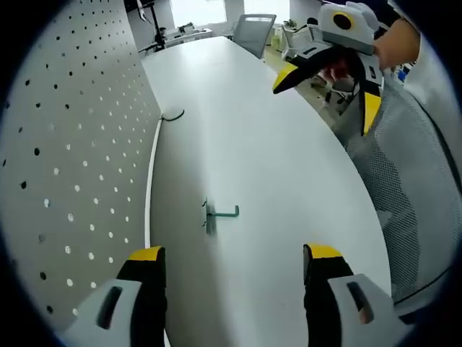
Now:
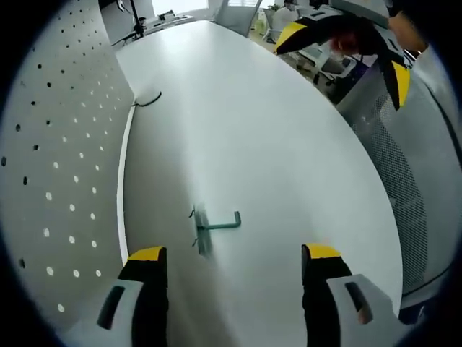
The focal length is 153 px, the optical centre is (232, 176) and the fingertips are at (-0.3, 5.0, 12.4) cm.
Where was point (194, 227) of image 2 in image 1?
[205, 213]
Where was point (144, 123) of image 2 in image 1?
[169, 136]
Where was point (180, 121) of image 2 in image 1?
[199, 136]
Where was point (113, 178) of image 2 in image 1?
[142, 184]
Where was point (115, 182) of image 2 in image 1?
[144, 188]
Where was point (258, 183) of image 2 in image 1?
[257, 186]
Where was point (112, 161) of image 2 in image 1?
[141, 169]
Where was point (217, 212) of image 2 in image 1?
[223, 203]
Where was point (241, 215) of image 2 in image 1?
[240, 208]
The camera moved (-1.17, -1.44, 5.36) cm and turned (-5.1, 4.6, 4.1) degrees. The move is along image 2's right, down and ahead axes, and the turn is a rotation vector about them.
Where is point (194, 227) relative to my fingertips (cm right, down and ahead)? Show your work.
In image 1: (205, 213)
Lens distortion: too large to triangulate
Depth by eye: about 13.8 cm
Right of the camera: about -3.6 cm
Down from the camera: about 4.9 cm
Offset = (right, down, depth) - fingertips = (-3.6, 4.9, 13.8) - (-0.3, 5.0, 12.4) = (-3.3, -0.1, 1.4) cm
Between the fingers? maybe
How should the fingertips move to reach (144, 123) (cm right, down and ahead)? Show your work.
In image 1: (169, 136)
Lens distortion: too large to triangulate
Depth by eye: about 20.3 cm
Right of the camera: about -14.1 cm
Down from the camera: about -8.5 cm
Offset = (right, down, depth) - fingertips = (-14.1, -8.5, 20.3) - (-0.3, 5.0, 12.4) = (-13.8, -13.5, 7.9) cm
Between the fingers? no
